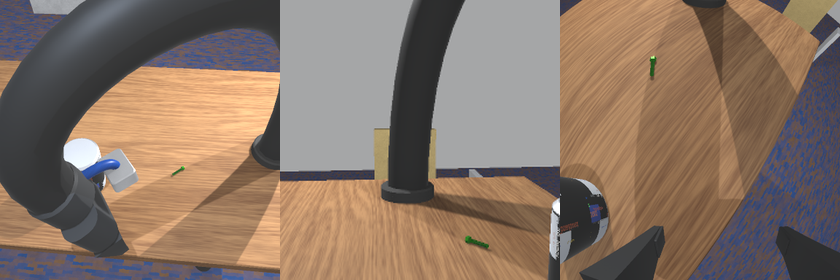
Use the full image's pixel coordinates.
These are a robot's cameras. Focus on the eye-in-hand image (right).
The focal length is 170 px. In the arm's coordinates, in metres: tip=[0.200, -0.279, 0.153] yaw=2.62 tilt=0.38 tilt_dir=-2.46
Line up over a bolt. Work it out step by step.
Bolt: pixel (652, 65)
Where the gripper would land: (707, 219)
Offset right in the image ≈ -0.076 m
Offset up in the image ≈ 0.178 m
Image right, in the arm's axes = (cos(yaw), sin(yaw)) = (cos(2.62), sin(2.62)) = (-0.867, 0.498)
Image up, in the arm's axes = (-sin(yaw), cos(yaw)) = (-0.498, -0.867)
Move = offset right × image right + offset up × image up = -0.076 × (-0.867, 0.498) + 0.178 × (-0.498, -0.867) = (-0.023, -0.192) m
New position = tip + move = (0.200, -0.279) + (-0.023, -0.192) = (0.177, -0.471) m
Length of the move = √((-0.023)² + (-0.192)²) = 0.193 m
Already lined up (within 0.02 m)? 0.193 ≥ 0.02, so no
